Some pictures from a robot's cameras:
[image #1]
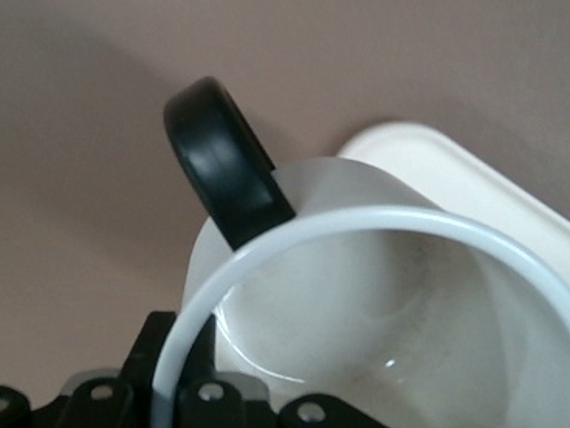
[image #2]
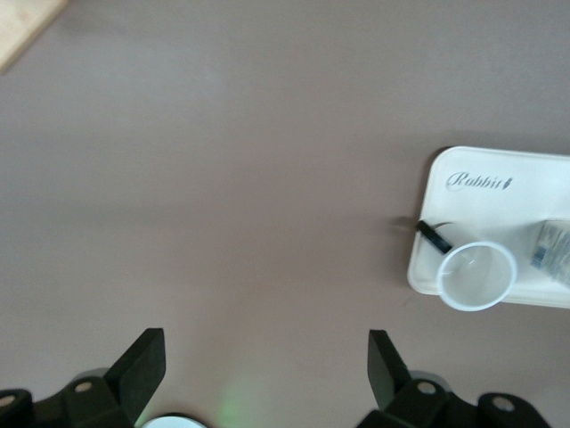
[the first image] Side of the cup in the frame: right.
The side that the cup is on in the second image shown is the right.
